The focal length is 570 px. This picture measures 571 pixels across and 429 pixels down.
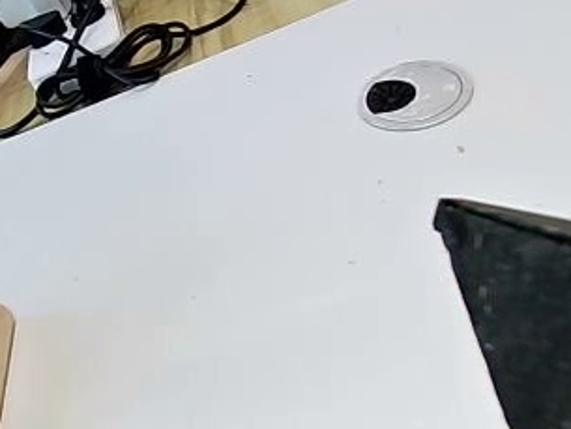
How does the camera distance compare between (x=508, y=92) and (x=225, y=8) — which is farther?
(x=225, y=8)

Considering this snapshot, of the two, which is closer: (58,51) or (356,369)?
(356,369)

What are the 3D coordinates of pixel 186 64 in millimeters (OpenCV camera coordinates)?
(-77, -119, 437)

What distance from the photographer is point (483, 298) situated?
0.301 ft

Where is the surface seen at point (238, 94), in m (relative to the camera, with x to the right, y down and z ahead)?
(-0.031, -0.080, 0.377)

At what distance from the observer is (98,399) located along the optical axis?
251 mm

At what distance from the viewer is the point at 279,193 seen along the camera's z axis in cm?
30.7

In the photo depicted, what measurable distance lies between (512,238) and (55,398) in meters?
0.236

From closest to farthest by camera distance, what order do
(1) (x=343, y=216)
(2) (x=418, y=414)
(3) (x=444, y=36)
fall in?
(2) (x=418, y=414) → (1) (x=343, y=216) → (3) (x=444, y=36)

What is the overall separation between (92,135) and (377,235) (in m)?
0.225

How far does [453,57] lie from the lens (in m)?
0.344

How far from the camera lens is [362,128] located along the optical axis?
0.324 meters

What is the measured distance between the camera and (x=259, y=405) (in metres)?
0.233

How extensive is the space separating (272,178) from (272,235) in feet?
0.130

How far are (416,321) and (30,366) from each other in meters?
0.182

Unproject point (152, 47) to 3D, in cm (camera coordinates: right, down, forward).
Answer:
(-11.1, -14.1, 46.2)

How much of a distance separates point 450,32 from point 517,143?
0.101 meters

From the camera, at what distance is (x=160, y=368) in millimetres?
255

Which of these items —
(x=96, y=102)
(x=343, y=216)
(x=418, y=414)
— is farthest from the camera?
(x=96, y=102)

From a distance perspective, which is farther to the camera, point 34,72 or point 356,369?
point 34,72

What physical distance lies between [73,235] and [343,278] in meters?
0.165

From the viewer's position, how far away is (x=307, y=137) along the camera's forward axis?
331 mm

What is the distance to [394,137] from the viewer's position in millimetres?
314
